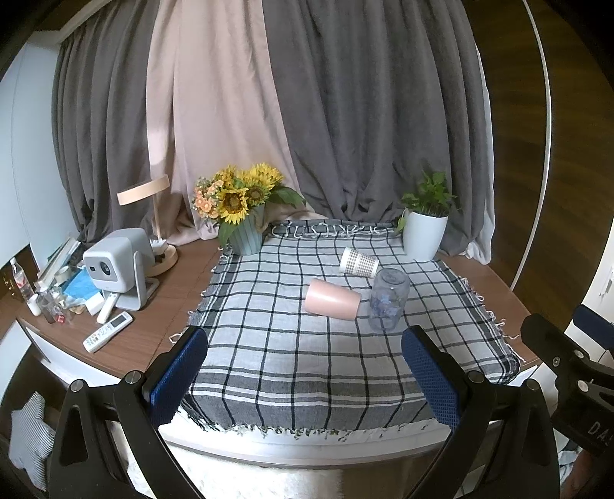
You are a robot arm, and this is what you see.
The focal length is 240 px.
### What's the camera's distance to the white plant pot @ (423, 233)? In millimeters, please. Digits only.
621

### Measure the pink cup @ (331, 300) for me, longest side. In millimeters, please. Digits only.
105

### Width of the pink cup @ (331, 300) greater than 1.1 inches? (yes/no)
Yes.

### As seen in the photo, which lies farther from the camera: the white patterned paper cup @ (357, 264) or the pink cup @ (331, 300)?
white patterned paper cup

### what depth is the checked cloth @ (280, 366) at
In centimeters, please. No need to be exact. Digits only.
39

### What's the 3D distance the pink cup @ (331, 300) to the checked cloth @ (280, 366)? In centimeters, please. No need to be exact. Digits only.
16

